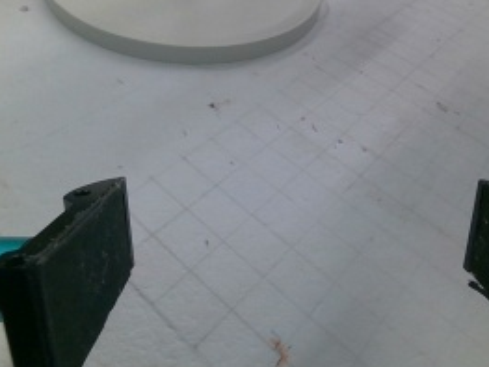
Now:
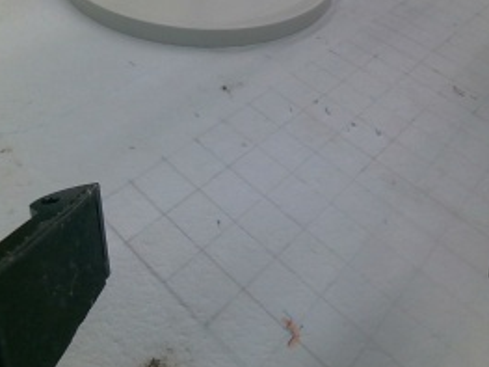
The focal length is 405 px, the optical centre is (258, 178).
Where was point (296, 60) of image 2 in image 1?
[283, 76]
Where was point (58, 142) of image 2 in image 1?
[45, 162]
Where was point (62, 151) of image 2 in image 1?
[49, 172]
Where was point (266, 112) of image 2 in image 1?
[254, 130]
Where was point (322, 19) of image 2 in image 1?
[309, 35]
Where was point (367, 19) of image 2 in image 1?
[352, 35]
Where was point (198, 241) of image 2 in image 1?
[186, 261]
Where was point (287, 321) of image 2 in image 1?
[275, 342]
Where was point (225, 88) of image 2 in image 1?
[213, 105]
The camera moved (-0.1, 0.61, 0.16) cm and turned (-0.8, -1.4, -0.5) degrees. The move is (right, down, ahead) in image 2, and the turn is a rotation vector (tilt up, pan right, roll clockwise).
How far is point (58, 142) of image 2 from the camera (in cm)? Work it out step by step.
Same point in image 1: (45, 162)
Lens distortion: small
Corrected for the turn = (45, 162) rotated by (0.8, 1.4, 0.5) degrees = (58, 155)
Disparity in y = 155 - 142 = 13 px
Pixels from centre = 155 - 178 = -23 px
Depth = (focal length * move down - pixels from centre * move ahead) / disparity = (405 * 0.61 - (-23) * 0.16) / 13 = (247.05 - (-3.68)) / 13 = 250.73 / 13 = 19.3 cm
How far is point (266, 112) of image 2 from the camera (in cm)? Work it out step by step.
Same point in image 1: (254, 130)
Lens distortion: small
Corrected for the turn = (254, 130) rotated by (0.8, 1.4, 0.5) degrees = (264, 124)
Disparity in y = 124 - 112 = 12 px
Pixels from centre = 124 - 178 = -54 px
Depth = (focal length * move down - pixels from centre * move ahead) / disparity = (405 * 0.61 - (-54) * 0.16) / 12 = (247.05 - (-8.64)) / 12 = 255.69 / 12 = 21.3 cm
